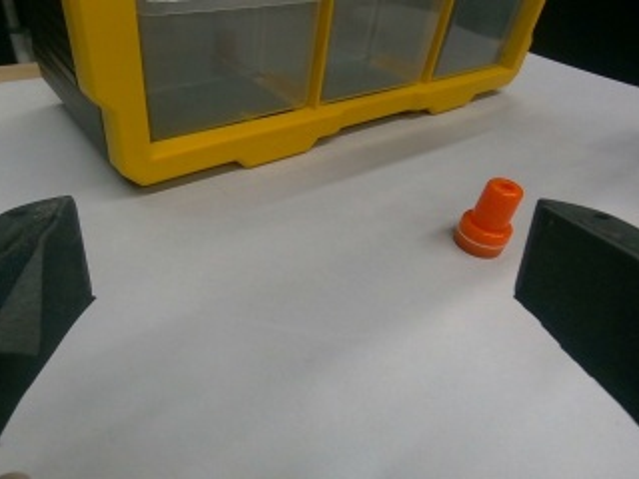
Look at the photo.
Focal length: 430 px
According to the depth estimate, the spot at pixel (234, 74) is 9.2 inches from the camera.
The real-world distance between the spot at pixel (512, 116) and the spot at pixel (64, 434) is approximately 16.2 inches.
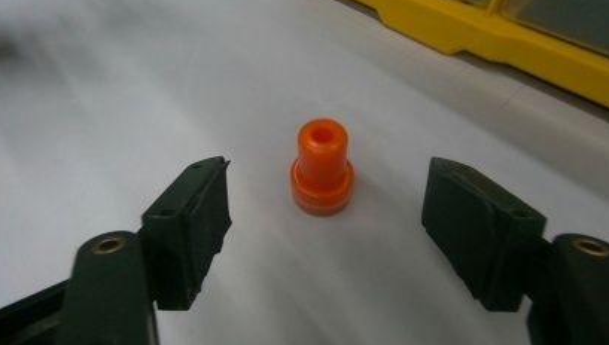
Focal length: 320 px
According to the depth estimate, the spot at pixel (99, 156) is 6.1 inches from the camera.
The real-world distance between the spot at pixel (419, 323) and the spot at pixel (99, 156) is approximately 6.2 inches.
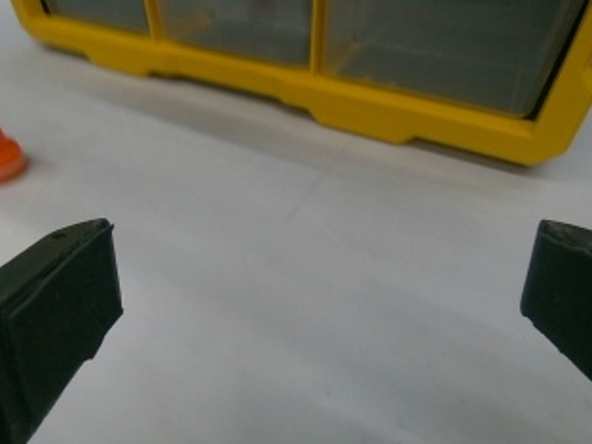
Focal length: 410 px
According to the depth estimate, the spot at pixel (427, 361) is 5.4 inches from the camera.
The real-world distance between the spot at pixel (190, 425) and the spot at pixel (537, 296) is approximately 3.9 inches.
